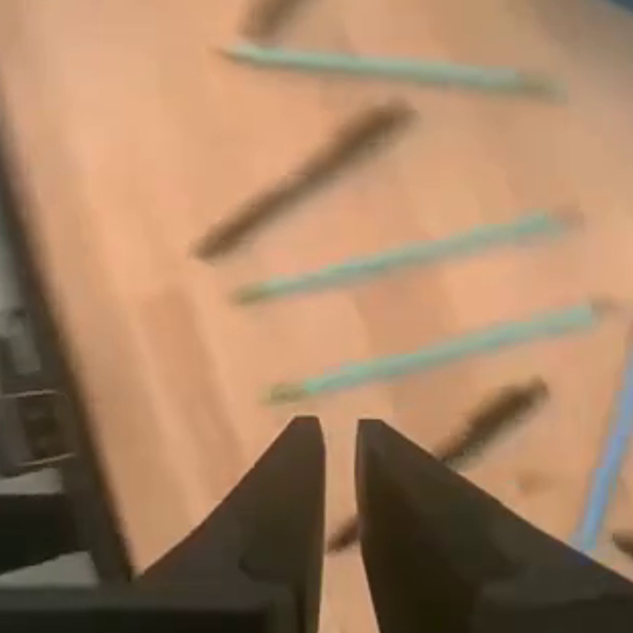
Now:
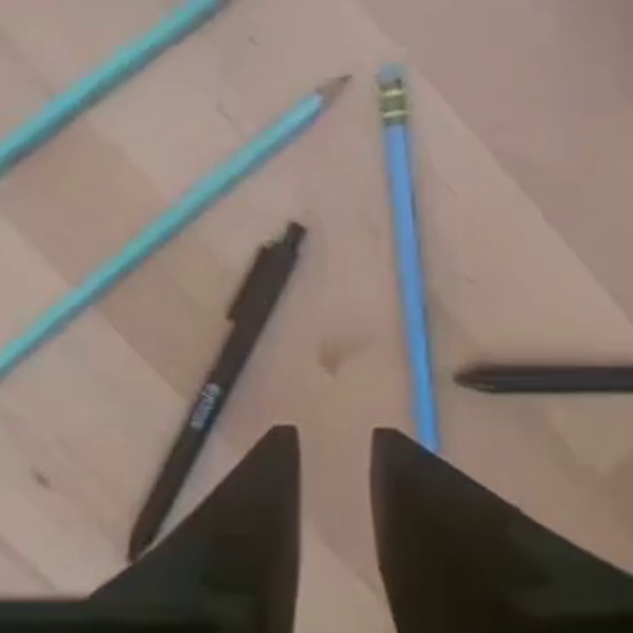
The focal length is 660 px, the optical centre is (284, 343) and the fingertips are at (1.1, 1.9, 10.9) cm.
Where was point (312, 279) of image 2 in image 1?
[537, 428]
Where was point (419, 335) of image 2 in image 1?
[599, 497]
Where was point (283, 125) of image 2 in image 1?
[559, 317]
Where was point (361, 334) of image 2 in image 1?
[556, 478]
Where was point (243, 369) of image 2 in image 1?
[461, 463]
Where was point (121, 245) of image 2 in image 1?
[416, 349]
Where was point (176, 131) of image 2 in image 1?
[486, 293]
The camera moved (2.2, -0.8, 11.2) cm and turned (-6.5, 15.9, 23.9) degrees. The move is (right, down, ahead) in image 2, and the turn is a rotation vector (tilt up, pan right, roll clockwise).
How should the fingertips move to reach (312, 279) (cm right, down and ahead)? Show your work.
Match in image 1: (537, 428)
Lens distortion: small
Without the rotation = (537, 428) rotated by (6.5, -15.9, -23.9) degrees = (344, 285)
Disparity in x = 344 − 312 = 32 px
Pixels from centre = 344 − 284 = 60 px
Depth = (focal length × move right − pixels from centre × move ahead) ÷ disparity = (660 × 2.2 − 60 × 11.2) ÷ 32 = (1452 − 672) ÷ 32 = 780 ÷ 32 = 24.4 cm
Right of the camera = (x − centre x) × depth ÷ focal length = (312 − 284) × 24.4 ÷ 660 = 1.0 cm
Down from the camera = (y − centre y) × depth ÷ focal length = (279 − 343) × 24.4 ÷ 660 = -2.4 cm
Offset = (right, down, depth) − fingertips = (1.0, -2.4, 24.4) − (1.1, 1.9, 10.9) = (-0.1, -4.3, 13.5) cm
Between the fingers? no
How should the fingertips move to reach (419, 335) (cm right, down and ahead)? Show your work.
Match in image 1: (599, 497)
Lens distortion: small, but the shift is too small to rely on once the turn is undone
Estimated depth ≈ 24.1 cm
Right of the camera = (x − centre x) × depth ÷ focal length = (419 − 284) × 24.1 ÷ 660 = 4.9 cm
Down from the camera = (y − centre y) × depth ÷ focal length = (335 − 343) × 24.1 ÷ 660 = -0.3 cm
Offset = (right, down, depth) − fingertips = (4.9, -0.3, 24.1) − (1.1, 1.9, 10.9) = (3.8, -2.2, 13.2) cm
Between the fingers? no
